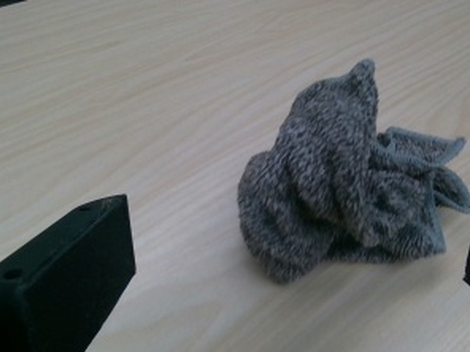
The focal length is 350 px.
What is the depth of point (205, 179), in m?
0.226
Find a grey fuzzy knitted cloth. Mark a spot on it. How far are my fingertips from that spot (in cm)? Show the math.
Where the fingertips would meet: pixel (299, 210), depth ≈ 11.2 cm
Grey fuzzy knitted cloth: pixel (343, 191), depth ≈ 14.4 cm
Ahead = object depth - fingertip depth = 14.4 - 11.2 = 3.2 cm
Right of the fingertips ≈ 2.1 cm
Down from the fingertips ≈ -0.6 cm
Straight-line distance = √(ahead² + right² + down²) = √(3.2² + 2.1² + (-0.6)²) = 3.9 cm
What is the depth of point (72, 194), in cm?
21.7
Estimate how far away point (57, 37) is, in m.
0.306
